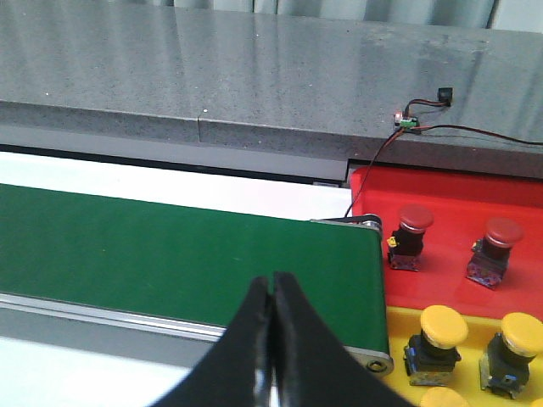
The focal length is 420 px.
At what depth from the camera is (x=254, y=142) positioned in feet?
1.982

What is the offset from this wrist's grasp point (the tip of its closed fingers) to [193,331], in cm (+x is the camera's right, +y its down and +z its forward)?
(-6.6, 8.4, 23.7)

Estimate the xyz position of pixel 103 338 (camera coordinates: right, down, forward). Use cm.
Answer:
(-15.0, 13.2, 38.4)

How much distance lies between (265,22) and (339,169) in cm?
54.1

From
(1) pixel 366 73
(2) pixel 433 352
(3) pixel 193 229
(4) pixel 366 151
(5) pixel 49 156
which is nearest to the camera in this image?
(2) pixel 433 352

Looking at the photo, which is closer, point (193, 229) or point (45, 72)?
point (193, 229)

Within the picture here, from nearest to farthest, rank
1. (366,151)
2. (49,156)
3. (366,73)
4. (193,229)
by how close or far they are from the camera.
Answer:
(193,229) < (366,151) < (49,156) < (366,73)

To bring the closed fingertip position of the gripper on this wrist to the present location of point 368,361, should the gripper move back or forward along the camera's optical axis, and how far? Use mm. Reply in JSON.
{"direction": "forward", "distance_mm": 217}

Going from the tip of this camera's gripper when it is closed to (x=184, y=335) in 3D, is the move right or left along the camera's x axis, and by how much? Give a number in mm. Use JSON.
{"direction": "left", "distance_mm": 74}

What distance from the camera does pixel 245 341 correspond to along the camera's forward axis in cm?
8.0

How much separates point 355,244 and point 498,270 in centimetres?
16.6

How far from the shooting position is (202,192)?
0.614 metres

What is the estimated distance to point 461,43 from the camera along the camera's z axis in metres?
0.913

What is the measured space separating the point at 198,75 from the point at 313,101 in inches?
8.38

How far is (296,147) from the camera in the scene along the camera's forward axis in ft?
1.963

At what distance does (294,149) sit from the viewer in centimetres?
60.1

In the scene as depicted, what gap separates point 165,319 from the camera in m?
0.355

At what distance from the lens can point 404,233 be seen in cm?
46.5

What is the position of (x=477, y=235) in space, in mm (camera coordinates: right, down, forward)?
(271, 54, 547)

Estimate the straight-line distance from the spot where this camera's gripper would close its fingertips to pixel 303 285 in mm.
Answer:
276

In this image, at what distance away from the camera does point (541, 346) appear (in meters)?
0.332

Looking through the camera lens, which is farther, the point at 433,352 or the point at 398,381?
the point at 398,381

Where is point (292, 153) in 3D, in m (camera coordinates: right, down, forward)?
(0.034, -0.059, 0.605)

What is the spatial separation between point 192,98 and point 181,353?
39.8 centimetres

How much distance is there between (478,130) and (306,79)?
288 millimetres

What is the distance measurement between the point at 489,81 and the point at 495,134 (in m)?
0.221

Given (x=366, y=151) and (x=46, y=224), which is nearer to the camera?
(x=46, y=224)
